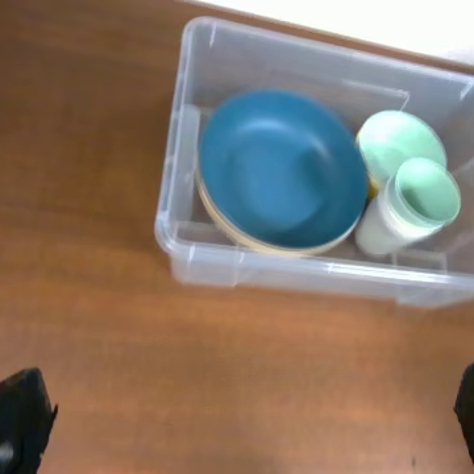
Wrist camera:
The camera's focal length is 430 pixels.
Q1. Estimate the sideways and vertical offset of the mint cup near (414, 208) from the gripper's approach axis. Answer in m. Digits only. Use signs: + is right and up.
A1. 0.171, -0.108

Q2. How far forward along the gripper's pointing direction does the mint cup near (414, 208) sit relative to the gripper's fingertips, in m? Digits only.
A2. 0.371

